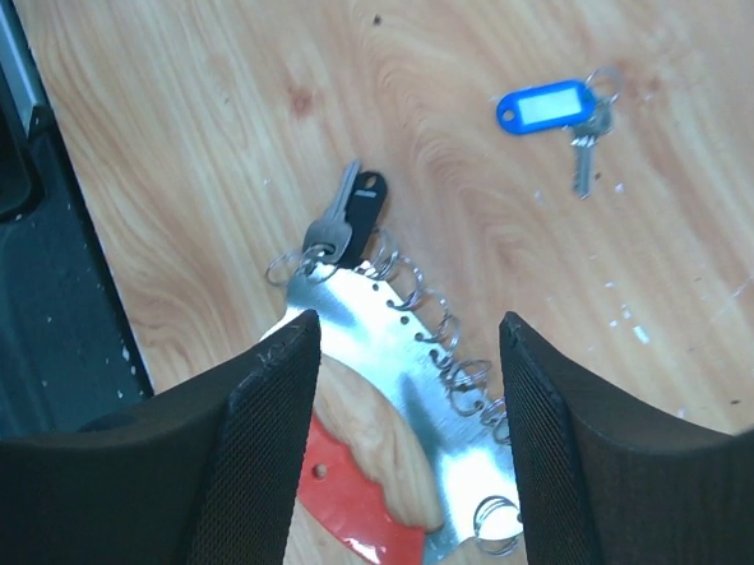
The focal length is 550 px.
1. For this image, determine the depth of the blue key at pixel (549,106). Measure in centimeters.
Approximately 26.8 cm.
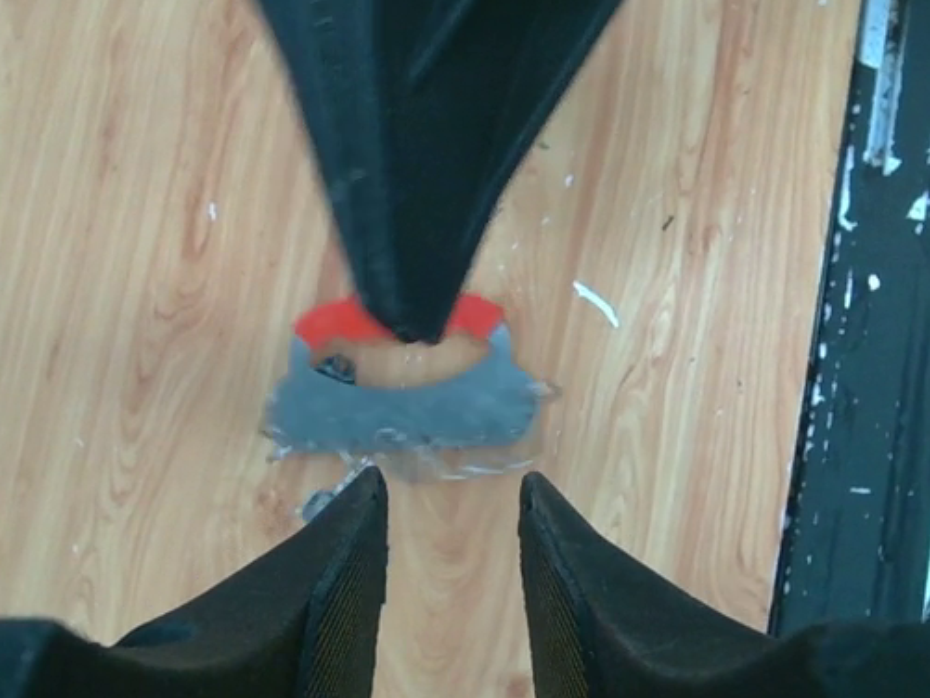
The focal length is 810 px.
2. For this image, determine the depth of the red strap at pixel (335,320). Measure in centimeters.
Approximately 46.7 cm.
